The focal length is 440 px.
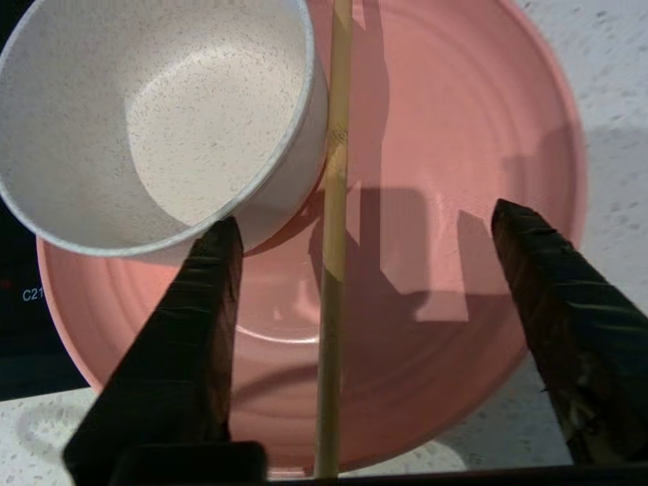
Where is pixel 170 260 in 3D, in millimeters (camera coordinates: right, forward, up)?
(-48, 139, -5)

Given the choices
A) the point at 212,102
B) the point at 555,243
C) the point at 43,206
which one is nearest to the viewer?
the point at 555,243

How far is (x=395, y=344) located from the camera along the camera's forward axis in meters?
0.158

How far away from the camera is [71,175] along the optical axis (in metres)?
0.167

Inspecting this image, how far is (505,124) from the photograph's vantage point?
0.533 ft

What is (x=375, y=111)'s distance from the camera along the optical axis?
179 mm

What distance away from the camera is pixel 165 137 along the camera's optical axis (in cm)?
19.3

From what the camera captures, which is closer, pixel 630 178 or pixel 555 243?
pixel 555 243

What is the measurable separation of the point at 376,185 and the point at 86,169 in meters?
0.114

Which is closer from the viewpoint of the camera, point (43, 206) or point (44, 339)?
point (43, 206)

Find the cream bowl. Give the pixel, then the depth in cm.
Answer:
(161, 115), 19.5 cm

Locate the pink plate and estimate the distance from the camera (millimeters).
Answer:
(465, 115), 168 millimeters

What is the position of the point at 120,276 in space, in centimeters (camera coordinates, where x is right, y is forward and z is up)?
(-8.2, 17.9, -1.4)

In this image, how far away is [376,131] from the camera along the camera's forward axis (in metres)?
0.178

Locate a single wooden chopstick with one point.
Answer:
(335, 203)

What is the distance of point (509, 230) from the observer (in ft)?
0.374

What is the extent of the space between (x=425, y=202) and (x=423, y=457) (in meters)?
0.092

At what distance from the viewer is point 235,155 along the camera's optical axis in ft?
0.608

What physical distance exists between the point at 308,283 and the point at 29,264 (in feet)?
0.435
